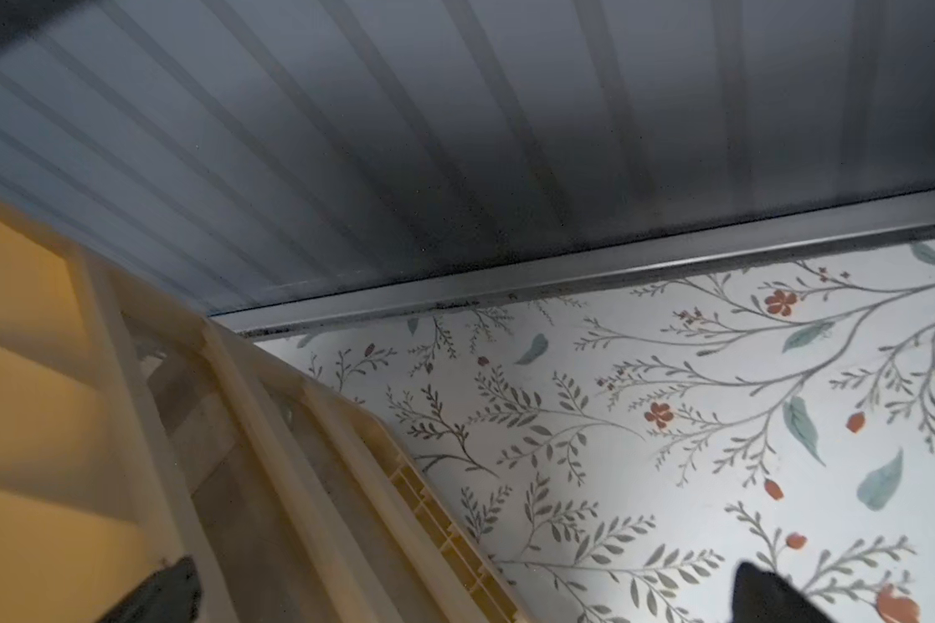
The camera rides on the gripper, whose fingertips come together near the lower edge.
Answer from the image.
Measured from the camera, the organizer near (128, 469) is 0.167 metres away.
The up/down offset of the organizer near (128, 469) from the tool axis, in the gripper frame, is 0.034 metres down.
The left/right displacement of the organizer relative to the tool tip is 0.103 metres to the left.
